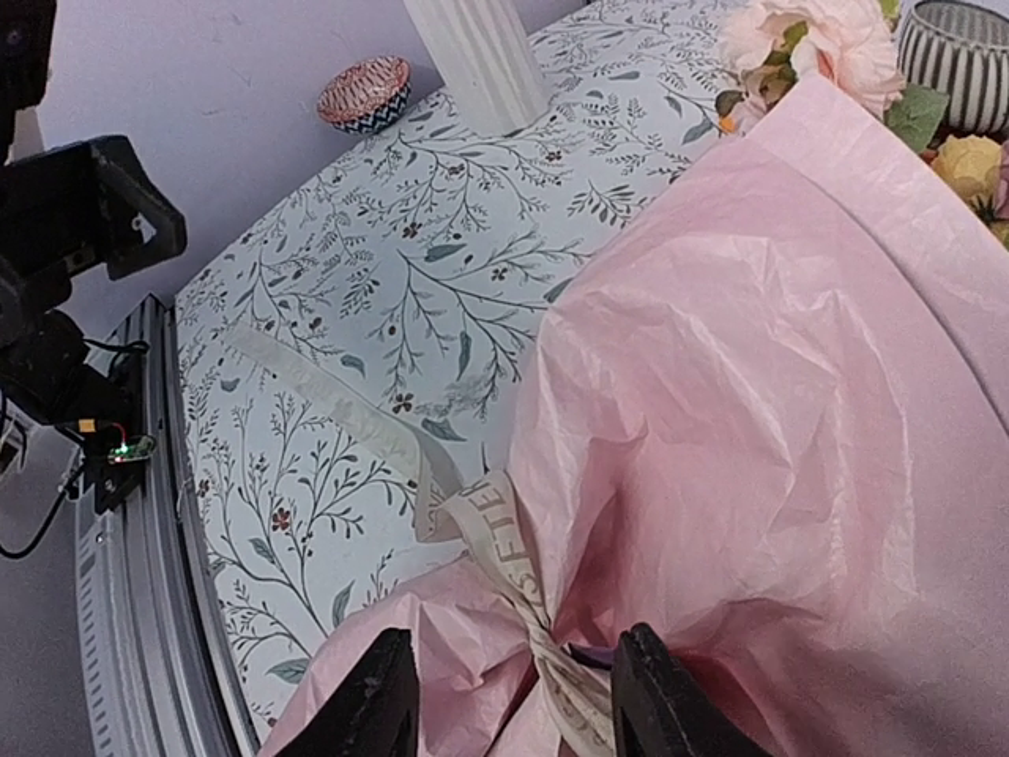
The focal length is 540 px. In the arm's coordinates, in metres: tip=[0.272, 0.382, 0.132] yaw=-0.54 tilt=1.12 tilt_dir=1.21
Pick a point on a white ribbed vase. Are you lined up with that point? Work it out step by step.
White ribbed vase: pixel (475, 38)
Spot straight below the gripper: (583, 670)
Offset right in the picture ≈ -0.028 m
Offset up in the picture ≈ 0.419 m
Picture right, in the arm's axes = (cos(yaw), sin(yaw)) = (cos(-0.54), sin(-0.54)) = (0.858, -0.514)
Picture up, in the arm's axes = (-sin(yaw), cos(yaw)) = (0.514, 0.858)
Move = offset right · picture right + offset up · picture up = -0.028 · (0.858, -0.514) + 0.419 · (0.514, 0.858) = (0.191, 0.374) m
Target = tip + move = (0.272, 0.382) + (0.191, 0.374) = (0.463, 0.756) m
Distance to move = √(0.191² + 0.374²) = 0.420 m
Lined up (within 0.02 m)? 0.420 ≥ 0.02, so no
